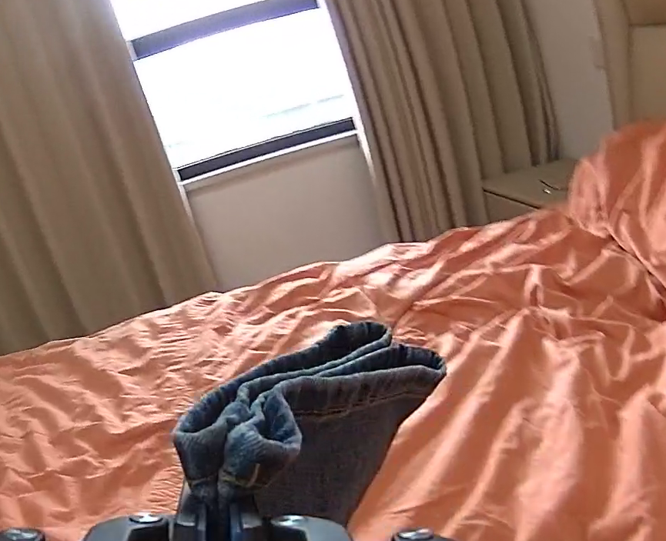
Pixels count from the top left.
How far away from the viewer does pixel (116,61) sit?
Close to 4.7 feet.
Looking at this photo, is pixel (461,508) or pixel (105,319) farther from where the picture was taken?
It's pixel (105,319).
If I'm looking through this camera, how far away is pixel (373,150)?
The camera is 5.4 feet from pixel (373,150).
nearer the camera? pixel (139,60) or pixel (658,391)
Pixel (658,391) is in front.
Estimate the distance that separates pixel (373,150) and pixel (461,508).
I get 4.3 feet.
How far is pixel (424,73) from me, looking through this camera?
Roughly 5.2 feet from the viewpoint.
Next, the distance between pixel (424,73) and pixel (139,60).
Close to 2.8 feet.
